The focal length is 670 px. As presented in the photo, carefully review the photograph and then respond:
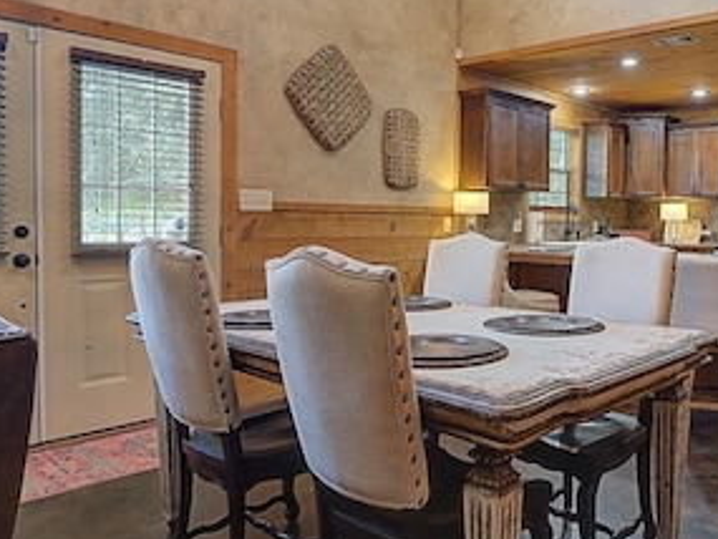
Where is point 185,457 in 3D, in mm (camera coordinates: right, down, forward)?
(-516, 599, 2373)

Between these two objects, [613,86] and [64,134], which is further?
[613,86]

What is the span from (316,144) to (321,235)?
61 centimetres

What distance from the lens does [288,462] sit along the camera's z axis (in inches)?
83.3

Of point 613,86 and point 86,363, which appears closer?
point 86,363

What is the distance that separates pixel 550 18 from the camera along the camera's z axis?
4.72 meters

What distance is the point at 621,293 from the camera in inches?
99.0

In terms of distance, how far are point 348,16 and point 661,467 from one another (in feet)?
12.5

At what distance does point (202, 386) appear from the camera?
6.71 ft

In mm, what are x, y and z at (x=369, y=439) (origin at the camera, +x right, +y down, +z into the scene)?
(40, 359, 1472)

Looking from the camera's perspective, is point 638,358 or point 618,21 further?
point 618,21

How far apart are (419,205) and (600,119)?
2750 mm

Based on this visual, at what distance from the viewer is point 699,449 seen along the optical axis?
3.16 m

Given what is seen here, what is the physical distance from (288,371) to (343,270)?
359mm

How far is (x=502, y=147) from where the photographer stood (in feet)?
18.0

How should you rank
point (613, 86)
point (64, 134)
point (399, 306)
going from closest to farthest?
1. point (399, 306)
2. point (64, 134)
3. point (613, 86)

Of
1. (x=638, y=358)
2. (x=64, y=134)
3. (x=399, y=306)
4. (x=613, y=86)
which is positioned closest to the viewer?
(x=399, y=306)

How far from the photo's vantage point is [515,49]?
500 cm

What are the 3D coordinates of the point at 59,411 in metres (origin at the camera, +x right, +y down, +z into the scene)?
(-1.43, 0.71, 3.85)

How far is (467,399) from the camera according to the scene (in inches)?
55.7

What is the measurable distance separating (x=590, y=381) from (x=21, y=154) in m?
3.13

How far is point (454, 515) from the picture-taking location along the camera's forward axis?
5.07 feet

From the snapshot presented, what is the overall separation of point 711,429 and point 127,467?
2.99 meters
